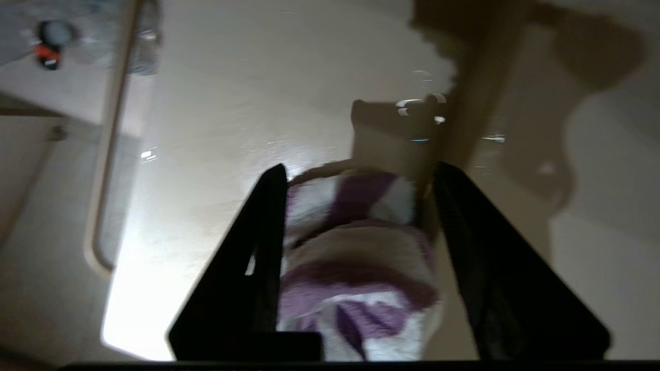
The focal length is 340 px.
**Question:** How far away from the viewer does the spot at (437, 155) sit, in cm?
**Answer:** 24.8 centimeters

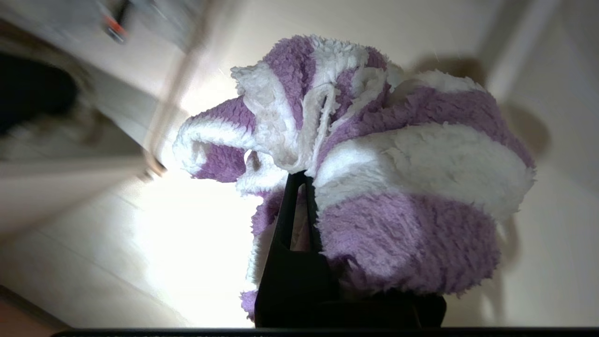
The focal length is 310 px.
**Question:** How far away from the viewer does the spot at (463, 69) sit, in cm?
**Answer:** 30.4 centimeters

